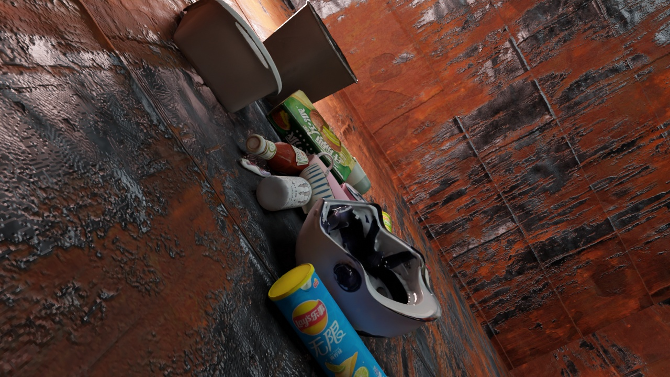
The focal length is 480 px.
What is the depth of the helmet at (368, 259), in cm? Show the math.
Edge pixels: (313, 206), (419, 326)
Physical size ~ 25.8 cm
Size in the image = sqrt((419 - 313)**2 + (326 - 206)**2) = 160 px
Depth = focal length * physical size / size in the image = 480 * 25.8 / 160 = 77.4 cm
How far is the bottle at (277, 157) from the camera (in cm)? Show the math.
Edge pixels: (245, 146), (308, 165)
Physical size ~ 12.6 cm
Size in the image = sqrt((308 - 245)**2 + (165 - 146)**2) = 66 px
Depth = focal length * physical size / size in the image = 480 * 12.6 / 66 = 91.6 cm
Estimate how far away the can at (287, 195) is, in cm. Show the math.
Edge pixels: (256, 193), (311, 193)
Physical size ~ 9.8 cm
Size in the image = 311 - 256 = 55 px
Depth = focal length * physical size / size in the image = 480 * 9.8 / 55 = 85.5 cm
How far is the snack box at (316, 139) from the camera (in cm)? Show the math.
Edge pixels: (283, 100), (344, 182)
Physical size ~ 24.8 cm
Size in the image = sqrt((344 - 283)**2 + (182 - 100)**2) = 102 px
Depth = focal length * physical size / size in the image = 480 * 24.8 / 102 = 116.7 cm
